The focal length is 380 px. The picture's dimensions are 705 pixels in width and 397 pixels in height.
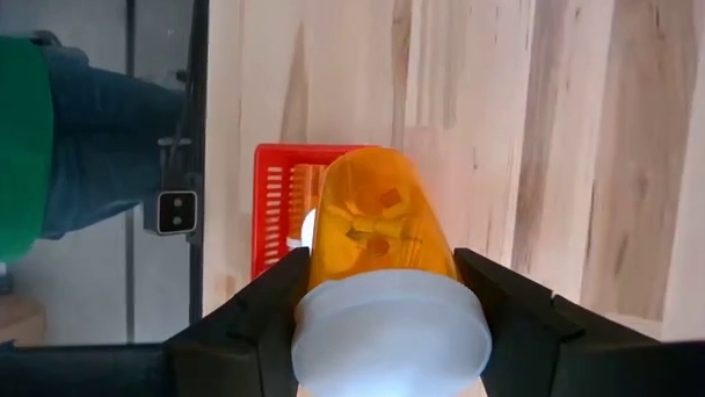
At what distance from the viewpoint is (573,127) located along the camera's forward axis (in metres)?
0.246

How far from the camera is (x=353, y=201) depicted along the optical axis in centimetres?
10.2

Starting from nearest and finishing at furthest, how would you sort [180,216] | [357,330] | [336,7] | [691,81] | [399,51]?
1. [357,330]
2. [691,81]
3. [399,51]
4. [336,7]
5. [180,216]

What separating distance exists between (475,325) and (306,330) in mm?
34

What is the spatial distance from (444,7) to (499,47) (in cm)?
5.3

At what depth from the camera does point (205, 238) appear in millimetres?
412

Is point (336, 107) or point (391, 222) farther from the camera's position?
point (336, 107)

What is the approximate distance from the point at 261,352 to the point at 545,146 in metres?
0.249

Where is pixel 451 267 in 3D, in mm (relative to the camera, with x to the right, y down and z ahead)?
(23, 16, 89)

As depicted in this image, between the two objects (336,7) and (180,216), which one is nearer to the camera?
(336,7)

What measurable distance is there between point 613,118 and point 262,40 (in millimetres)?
301

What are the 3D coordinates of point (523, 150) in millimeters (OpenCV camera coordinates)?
(118, -33, 261)

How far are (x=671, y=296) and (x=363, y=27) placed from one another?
0.939 feet

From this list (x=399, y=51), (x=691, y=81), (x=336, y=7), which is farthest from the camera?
(x=336, y=7)

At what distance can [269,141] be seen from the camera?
0.364 m

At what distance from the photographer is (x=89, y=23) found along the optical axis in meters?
1.812

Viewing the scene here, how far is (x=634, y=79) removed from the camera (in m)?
0.230

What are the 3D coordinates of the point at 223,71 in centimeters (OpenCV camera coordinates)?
(-13.5, -13.2, 39.0)

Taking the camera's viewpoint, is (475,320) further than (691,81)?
No

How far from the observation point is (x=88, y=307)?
5.741 ft

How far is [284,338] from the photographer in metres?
0.075

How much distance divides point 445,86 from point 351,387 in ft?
0.815

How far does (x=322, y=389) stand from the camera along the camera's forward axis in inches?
3.20
